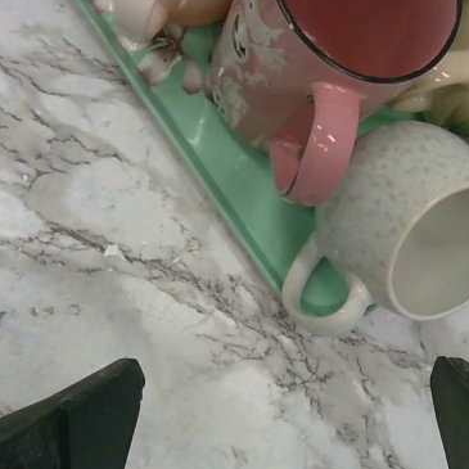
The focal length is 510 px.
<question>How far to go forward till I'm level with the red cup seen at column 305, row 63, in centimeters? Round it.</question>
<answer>~12 cm</answer>
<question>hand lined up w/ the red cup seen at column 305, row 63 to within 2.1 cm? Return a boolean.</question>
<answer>false</answer>
